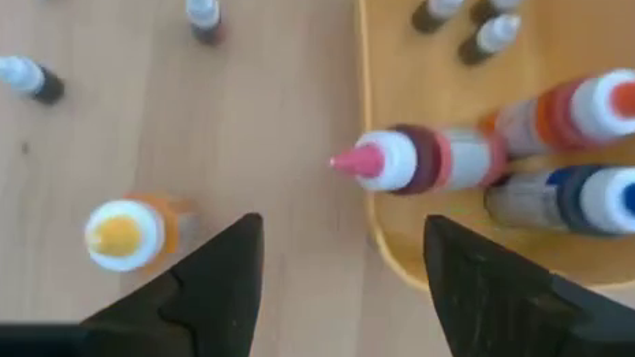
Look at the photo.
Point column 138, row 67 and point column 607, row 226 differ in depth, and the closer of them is point column 607, row 226.
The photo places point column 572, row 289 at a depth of 73mm.
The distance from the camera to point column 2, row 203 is 245mm.
